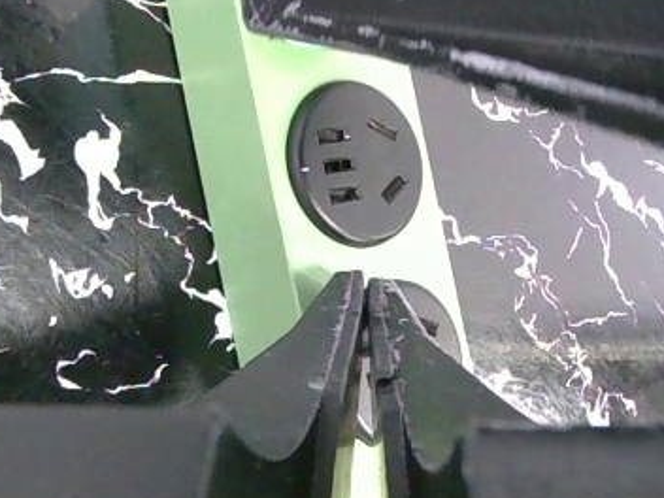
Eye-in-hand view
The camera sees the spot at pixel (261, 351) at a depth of 3.9 in.
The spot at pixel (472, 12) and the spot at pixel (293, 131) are 2.9 in apart.
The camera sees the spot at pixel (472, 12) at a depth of 3.1 in.
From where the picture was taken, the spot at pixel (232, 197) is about 6.3 in away.
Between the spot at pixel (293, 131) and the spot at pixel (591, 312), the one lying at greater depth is the spot at pixel (591, 312).
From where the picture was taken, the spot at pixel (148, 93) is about 6.5 in away.
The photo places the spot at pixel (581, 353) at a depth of 9.9 in.
